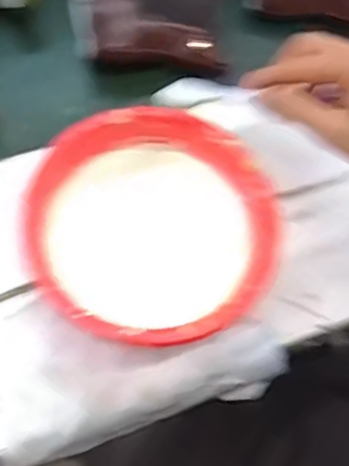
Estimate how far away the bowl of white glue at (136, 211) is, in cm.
44.7
